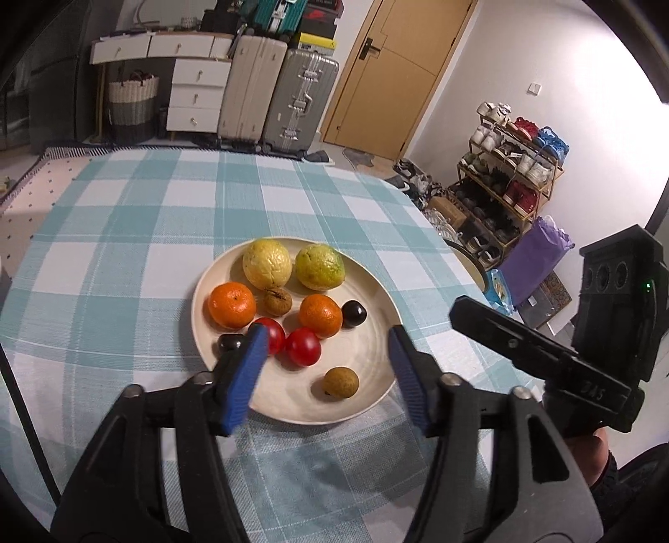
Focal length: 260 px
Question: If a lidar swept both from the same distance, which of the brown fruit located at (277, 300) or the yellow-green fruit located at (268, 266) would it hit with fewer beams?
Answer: the brown fruit

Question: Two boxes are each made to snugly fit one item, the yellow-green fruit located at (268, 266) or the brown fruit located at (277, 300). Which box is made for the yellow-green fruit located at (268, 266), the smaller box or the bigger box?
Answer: the bigger box

